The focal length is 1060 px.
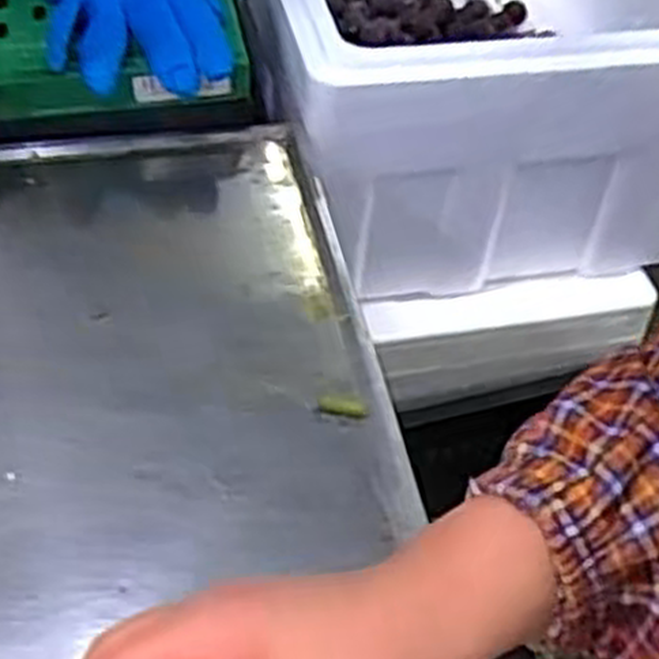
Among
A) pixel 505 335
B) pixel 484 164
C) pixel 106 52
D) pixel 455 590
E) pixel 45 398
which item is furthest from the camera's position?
pixel 505 335

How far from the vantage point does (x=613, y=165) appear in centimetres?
72.3

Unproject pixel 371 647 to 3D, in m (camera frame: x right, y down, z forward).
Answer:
(0.013, 0.101, 0.337)

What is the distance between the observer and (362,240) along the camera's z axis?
2.405 ft

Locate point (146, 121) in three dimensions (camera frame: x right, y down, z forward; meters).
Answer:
(-0.112, -0.127, 0.646)

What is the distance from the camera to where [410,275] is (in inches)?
30.19

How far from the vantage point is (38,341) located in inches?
21.38

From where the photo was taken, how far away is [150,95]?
2.082 ft

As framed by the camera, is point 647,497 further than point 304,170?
No

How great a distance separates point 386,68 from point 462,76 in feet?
0.157

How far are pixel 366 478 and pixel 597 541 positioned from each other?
6.38 inches

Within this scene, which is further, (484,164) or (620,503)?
(484,164)

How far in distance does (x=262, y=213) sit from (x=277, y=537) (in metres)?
0.213

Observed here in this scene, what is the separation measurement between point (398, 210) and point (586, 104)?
13.8cm

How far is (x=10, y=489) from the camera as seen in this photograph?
0.487 metres

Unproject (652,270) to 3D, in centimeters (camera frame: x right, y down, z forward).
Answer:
(24.9, -4.6, 82.0)

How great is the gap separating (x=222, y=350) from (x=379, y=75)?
20.4 cm

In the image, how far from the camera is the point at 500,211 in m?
0.734

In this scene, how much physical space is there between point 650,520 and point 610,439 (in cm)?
3.0

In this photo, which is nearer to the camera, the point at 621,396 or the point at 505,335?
the point at 621,396

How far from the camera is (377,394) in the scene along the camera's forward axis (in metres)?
0.528

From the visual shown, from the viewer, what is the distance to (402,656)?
33.8 centimetres

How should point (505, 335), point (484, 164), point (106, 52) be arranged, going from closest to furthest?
point (106, 52) → point (484, 164) → point (505, 335)
